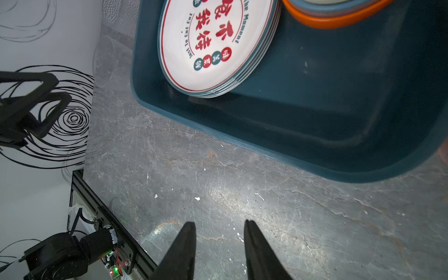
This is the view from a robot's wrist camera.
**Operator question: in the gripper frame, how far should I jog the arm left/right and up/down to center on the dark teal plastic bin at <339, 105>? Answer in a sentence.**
It's 138 mm to the right and 40 mm up in the gripper's frame.

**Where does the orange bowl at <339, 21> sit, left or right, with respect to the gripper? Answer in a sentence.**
To grasp the orange bowl at <339, 21>, the jaws have to slide right.

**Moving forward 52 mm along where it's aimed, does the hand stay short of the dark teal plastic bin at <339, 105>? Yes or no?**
yes

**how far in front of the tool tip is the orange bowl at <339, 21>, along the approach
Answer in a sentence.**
The along-axis distance from the fingertips to the orange bowl at <339, 21> works out to 100 mm.

